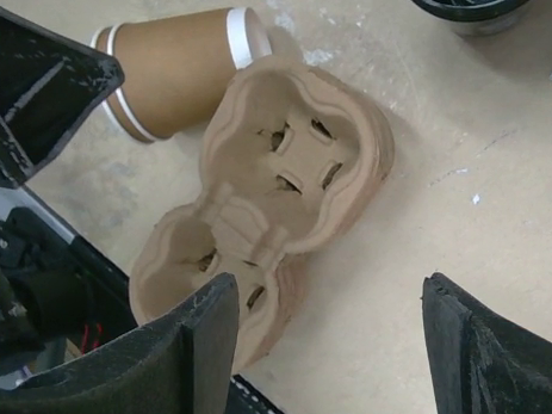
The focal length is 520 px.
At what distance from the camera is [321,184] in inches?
13.62

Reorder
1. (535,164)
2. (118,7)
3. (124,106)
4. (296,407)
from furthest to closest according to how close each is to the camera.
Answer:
(118,7)
(296,407)
(124,106)
(535,164)

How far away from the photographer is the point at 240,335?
13.58 inches

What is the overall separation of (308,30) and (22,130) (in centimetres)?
23.7

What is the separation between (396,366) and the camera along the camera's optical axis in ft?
1.240

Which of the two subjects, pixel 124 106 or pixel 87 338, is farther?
pixel 87 338

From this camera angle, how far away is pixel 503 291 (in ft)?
1.119

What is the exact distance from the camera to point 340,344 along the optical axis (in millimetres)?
396

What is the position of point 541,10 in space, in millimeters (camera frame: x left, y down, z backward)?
(-171, -127, -320)

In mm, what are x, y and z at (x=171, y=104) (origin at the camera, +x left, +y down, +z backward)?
(70, -69, -363)

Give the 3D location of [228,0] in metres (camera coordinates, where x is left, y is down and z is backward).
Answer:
(0.036, -0.160, -0.415)

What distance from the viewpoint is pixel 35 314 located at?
428 millimetres

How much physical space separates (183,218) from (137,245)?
0.135m

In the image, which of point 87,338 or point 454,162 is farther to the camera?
point 87,338

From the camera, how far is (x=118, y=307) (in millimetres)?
476

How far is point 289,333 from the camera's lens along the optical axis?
41.4cm

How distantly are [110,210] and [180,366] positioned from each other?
408mm

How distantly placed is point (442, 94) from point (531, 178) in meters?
0.082

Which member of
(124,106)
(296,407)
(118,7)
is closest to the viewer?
(124,106)

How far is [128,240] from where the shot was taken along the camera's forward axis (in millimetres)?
475

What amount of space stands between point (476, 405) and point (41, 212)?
0.495 m

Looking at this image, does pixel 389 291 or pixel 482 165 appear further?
pixel 389 291

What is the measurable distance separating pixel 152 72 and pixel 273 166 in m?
0.100
